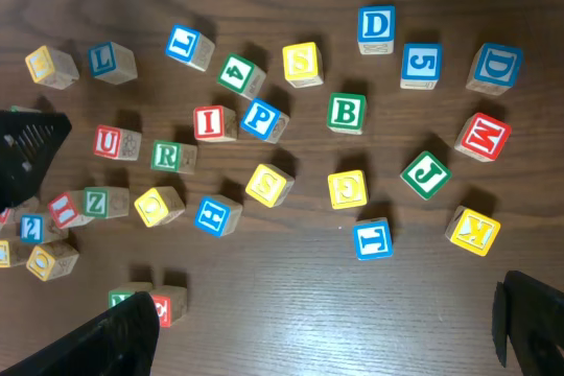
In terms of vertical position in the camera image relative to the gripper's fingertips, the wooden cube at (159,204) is further up.
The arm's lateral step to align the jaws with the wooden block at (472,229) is 12.4cm right.
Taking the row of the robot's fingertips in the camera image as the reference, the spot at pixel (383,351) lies below it.
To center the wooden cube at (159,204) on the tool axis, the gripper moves 15.6cm left and 8.1cm down.
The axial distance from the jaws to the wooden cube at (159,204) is 22.0cm.
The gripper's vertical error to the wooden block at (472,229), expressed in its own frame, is 7.3cm down.
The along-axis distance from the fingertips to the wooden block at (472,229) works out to 16.2cm.
